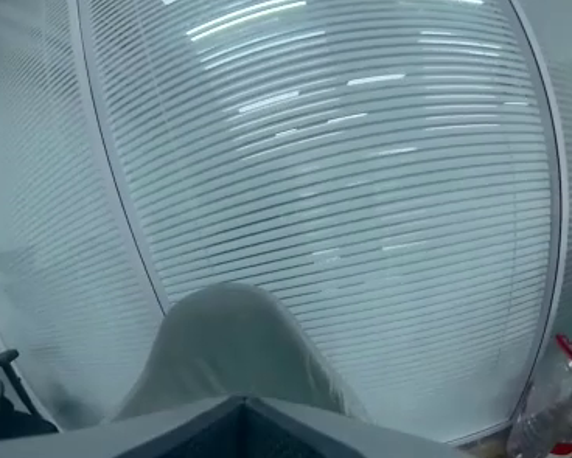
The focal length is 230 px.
Depth of the spot at pixel (151, 402) from the viewer in m? Digits only.
=> 0.340
Please tell me the depth of the spot at pixel (294, 269) as seen from the camera. Report lengths in m. Digits only.
=> 0.504
depth of the spot at pixel (292, 104)
Report lengths in m. Digits only.
=> 0.470
Tell me if the spot at pixel (429, 291) is nearer to the camera than 0.6 m.
=> Yep
Depth to the spot at pixel (258, 404), please. Report lengths in m. Digits only.
=> 0.078
Tell me if the spot at pixel (38, 224) is beyond 0.38 m from the camera.
=> Yep
Using depth, how far is the spot at pixel (151, 402) from the spot at pixel (429, 291) in m? Digits only.
=> 0.652
What distance is there between the spot at pixel (38, 224) and the spot at pixel (241, 174) in m? Digits only.
=> 0.689
